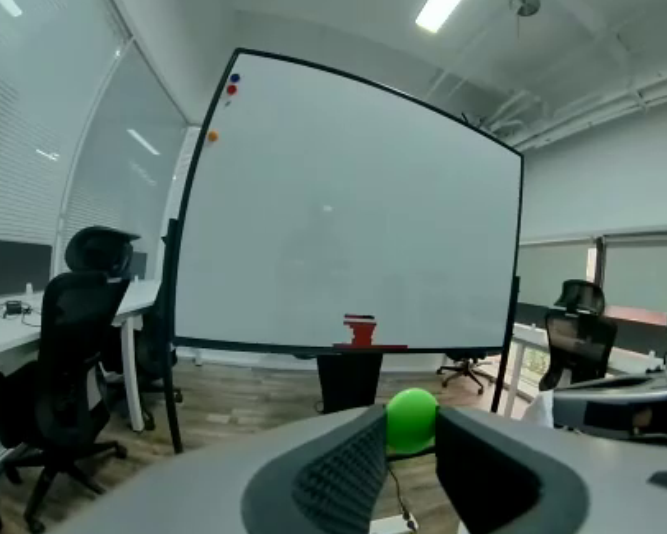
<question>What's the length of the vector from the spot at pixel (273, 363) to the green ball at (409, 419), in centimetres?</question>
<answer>289.1 cm</answer>
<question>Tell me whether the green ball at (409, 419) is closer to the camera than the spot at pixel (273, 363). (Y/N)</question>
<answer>Y</answer>
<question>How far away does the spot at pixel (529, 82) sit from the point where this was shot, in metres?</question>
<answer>1.871 m</answer>
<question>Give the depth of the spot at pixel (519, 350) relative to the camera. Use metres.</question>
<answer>1.667 m</answer>
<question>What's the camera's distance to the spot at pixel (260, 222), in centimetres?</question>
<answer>71.5 cm</answer>
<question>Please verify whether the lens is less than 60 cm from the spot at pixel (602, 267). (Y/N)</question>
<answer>N</answer>
